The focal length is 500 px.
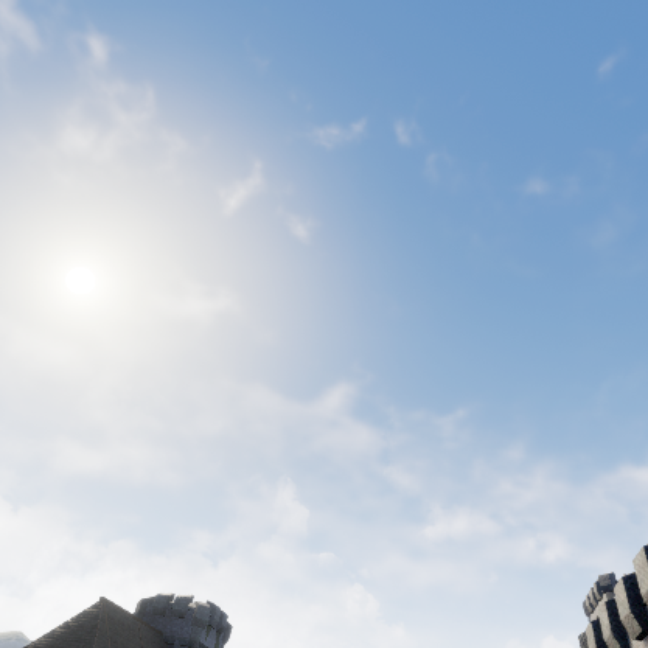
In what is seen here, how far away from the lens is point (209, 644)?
4806cm

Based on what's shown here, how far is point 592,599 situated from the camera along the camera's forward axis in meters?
59.4

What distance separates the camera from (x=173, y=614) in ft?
155

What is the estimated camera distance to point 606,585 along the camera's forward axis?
2195 inches

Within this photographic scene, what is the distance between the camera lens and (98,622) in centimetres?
3628

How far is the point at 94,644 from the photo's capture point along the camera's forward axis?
1350 inches
